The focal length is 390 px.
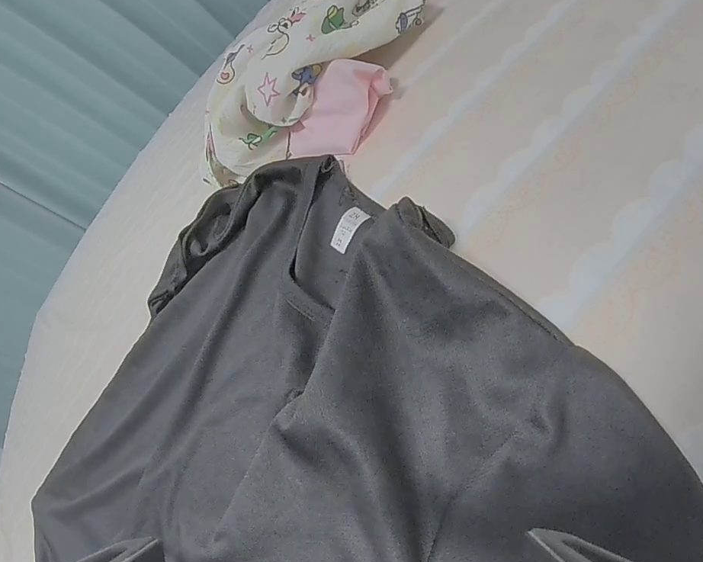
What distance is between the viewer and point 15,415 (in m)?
0.835

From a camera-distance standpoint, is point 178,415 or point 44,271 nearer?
point 178,415

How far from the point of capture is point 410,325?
18.5 cm

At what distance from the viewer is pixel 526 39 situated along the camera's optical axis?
0.262 m

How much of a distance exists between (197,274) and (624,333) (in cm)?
33.5

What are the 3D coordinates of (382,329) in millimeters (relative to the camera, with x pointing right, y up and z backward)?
(15, -23, -190)

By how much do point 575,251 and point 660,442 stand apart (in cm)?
8.9

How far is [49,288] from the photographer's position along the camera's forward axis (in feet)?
5.090

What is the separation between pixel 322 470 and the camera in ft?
0.553

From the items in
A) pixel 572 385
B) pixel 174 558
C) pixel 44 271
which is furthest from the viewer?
pixel 44 271

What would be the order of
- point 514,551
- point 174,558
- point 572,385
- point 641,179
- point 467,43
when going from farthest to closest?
point 467,43 > point 174,558 > point 641,179 > point 572,385 > point 514,551

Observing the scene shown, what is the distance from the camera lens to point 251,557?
0.556 feet

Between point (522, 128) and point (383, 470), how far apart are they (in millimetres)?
203

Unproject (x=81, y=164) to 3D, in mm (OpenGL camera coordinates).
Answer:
(-1071, 506, -1388)

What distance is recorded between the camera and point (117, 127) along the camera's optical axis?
1.387m

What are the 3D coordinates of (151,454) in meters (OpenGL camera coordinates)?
(-0.164, -0.137, -0.277)

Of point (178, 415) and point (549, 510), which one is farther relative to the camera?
point (178, 415)

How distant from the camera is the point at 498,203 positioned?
8.06 inches

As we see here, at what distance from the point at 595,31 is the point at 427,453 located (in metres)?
0.285

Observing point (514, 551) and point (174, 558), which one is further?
point (174, 558)

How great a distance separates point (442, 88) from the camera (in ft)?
0.953

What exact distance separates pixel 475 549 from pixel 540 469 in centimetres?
3.7

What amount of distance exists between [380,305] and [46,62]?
168.6 cm
